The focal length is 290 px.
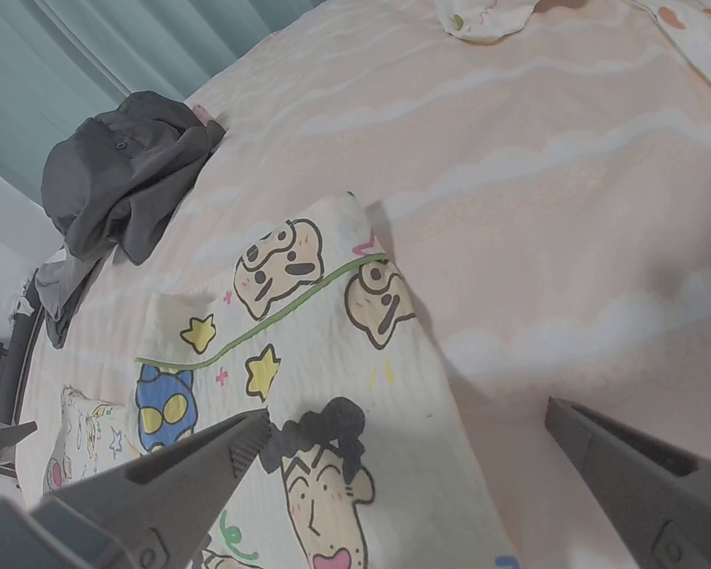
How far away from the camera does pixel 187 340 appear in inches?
5.79

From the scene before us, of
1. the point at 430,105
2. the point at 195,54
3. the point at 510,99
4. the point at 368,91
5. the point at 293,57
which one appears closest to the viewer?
the point at 510,99

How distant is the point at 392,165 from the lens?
0.14 metres

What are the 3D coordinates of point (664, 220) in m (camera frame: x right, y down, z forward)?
(0.101, -0.020, 0.063)

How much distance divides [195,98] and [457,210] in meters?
1.02

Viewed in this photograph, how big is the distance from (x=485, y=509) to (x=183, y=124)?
457mm

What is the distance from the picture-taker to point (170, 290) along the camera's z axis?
0.22 meters

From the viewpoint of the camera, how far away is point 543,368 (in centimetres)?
7.5

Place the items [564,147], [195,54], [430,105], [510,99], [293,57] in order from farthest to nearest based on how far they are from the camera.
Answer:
[195,54] > [293,57] > [430,105] > [510,99] > [564,147]

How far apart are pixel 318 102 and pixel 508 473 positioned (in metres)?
0.27

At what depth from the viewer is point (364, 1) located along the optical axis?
36.5 centimetres

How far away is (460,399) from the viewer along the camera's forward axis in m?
0.09

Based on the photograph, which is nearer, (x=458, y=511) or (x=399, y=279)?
(x=458, y=511)

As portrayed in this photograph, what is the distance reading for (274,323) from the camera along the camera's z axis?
0.13 metres

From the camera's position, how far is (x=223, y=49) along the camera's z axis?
3.154 feet

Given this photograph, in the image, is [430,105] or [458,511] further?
[430,105]

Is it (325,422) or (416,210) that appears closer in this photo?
(325,422)

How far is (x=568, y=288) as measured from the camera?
0.08 meters

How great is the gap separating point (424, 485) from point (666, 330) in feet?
0.27

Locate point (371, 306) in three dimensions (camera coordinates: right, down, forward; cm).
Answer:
(0.6, 0.8, 11.2)

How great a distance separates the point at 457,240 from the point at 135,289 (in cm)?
32.1

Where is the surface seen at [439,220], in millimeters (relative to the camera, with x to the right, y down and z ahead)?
(34, -26, 116)

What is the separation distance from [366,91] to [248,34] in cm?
118.6
